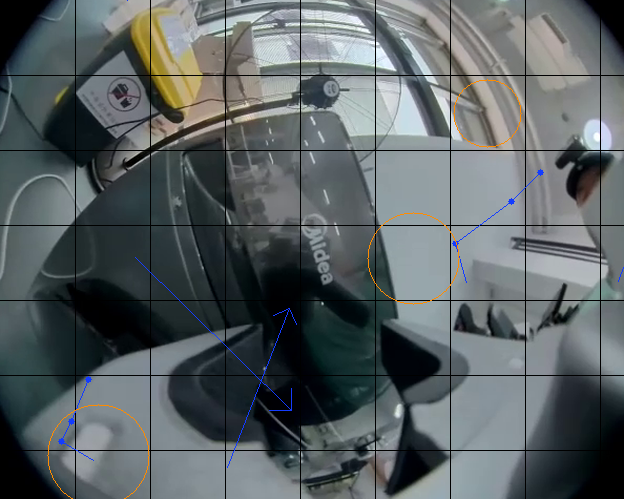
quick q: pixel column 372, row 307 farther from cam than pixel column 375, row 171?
No.
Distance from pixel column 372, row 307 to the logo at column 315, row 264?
Roughly 5.5 centimeters.
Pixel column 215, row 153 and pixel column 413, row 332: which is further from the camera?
Pixel column 215, row 153, it's more distant.
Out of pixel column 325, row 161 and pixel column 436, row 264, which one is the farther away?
Farther: pixel column 436, row 264
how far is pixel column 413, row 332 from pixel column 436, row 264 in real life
Somewhere around 132.4 centimeters.
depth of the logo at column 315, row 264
Depth: 10.1 centimeters.
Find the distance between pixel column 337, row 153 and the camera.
It's 10.3 centimeters away.
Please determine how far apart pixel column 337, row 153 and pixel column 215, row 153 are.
Best guess: 8.5 centimeters.
